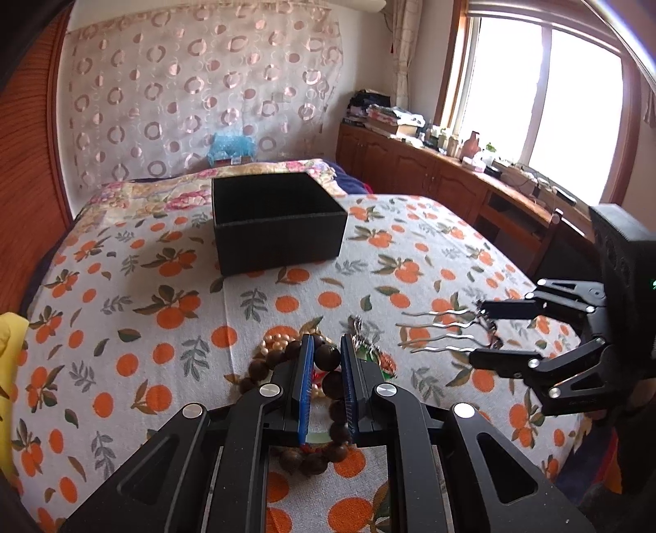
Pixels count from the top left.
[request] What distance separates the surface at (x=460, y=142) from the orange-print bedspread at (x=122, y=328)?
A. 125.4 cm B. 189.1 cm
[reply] B. 189.1 cm
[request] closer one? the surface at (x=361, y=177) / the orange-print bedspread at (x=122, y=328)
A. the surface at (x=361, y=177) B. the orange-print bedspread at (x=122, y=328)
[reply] B. the orange-print bedspread at (x=122, y=328)
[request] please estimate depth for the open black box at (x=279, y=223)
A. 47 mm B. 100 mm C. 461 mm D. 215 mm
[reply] D. 215 mm
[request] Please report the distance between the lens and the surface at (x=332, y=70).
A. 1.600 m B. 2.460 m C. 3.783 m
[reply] A. 1.600 m
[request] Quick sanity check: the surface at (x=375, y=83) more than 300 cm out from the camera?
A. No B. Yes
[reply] A. No
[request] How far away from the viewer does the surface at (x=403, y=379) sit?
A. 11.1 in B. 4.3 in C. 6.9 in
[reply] C. 6.9 in
